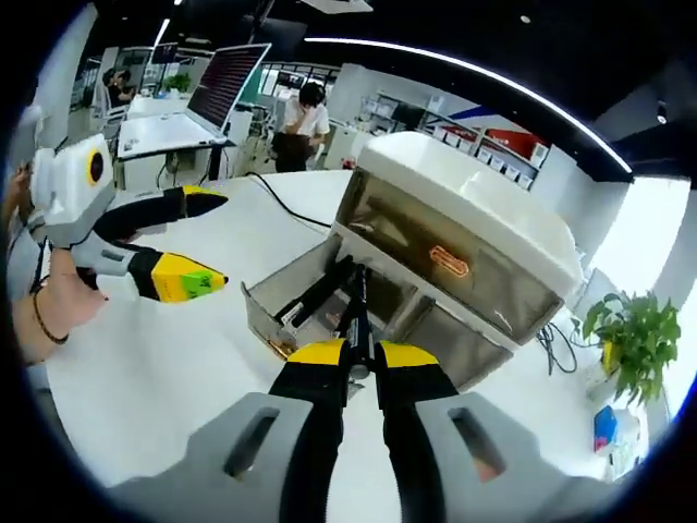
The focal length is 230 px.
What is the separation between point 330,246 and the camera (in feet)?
0.754

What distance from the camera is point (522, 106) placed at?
3.103m

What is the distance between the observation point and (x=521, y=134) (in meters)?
3.564

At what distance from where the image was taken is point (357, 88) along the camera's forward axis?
191.02 inches

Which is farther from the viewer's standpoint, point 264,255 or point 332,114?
point 332,114

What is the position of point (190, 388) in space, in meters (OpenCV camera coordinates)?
(-0.169, 0.147, 0.148)

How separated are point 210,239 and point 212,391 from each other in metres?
0.256

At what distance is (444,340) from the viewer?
0.195 metres

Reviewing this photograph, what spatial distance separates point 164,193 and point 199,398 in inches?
7.91

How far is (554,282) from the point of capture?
130 millimetres

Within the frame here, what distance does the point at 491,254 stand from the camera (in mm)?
156

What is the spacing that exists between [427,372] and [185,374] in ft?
0.783

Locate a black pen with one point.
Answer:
(355, 316)

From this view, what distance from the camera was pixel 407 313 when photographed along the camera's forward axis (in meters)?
0.211

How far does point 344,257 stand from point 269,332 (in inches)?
4.47

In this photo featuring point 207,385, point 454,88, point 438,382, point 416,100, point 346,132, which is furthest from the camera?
point 416,100

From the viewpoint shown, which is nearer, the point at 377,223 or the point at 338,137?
the point at 377,223

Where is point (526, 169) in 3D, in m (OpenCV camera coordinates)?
(3.519, -1.526, 3.697)
